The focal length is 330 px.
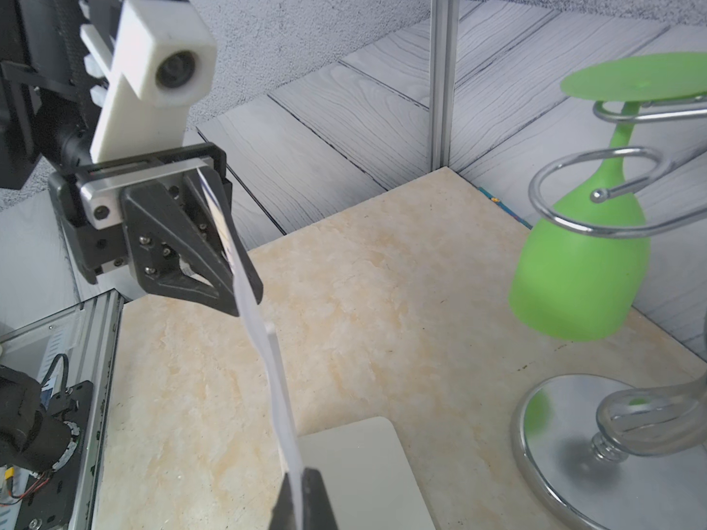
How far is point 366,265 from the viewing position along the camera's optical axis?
1.806 ft

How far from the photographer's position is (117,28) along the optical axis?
0.134m

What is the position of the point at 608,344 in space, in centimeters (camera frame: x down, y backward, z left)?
(8.7, -41.3, -28.5)

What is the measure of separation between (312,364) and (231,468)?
0.510 feet

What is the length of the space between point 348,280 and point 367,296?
0.151 ft

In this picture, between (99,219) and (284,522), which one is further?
(99,219)

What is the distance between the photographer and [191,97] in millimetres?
141

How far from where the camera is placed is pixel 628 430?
275 mm

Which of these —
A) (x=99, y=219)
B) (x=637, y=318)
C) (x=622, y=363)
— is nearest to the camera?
(x=99, y=219)

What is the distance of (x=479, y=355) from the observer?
16.61 inches

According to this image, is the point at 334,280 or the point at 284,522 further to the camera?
the point at 334,280

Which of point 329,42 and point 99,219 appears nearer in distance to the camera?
point 99,219

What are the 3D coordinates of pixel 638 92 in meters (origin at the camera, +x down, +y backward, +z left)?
(-0.084, -0.206, -0.148)

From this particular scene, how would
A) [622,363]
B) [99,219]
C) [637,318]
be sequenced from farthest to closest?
[637,318] → [622,363] → [99,219]

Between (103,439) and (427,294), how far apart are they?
1.675ft

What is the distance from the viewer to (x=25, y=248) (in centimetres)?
48.4

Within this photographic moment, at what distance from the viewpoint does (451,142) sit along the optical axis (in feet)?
2.237

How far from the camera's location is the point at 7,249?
47.2cm

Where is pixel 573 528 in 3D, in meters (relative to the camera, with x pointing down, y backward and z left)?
(0.213, -0.296, -0.187)

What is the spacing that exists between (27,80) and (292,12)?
0.415 m

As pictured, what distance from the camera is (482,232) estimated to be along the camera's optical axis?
560 millimetres

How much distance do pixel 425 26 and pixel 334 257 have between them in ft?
1.248

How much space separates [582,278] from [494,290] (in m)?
0.230
